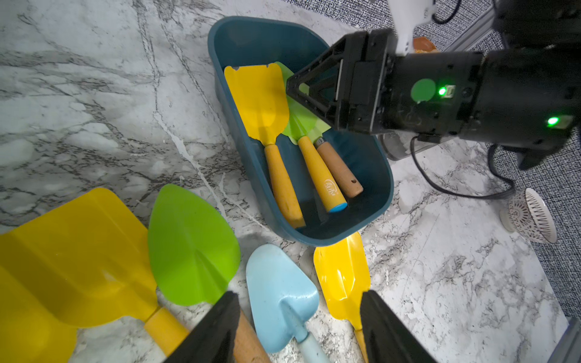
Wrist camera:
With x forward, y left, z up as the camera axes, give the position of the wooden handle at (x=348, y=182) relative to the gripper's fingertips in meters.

0.159, -0.064, 0.053

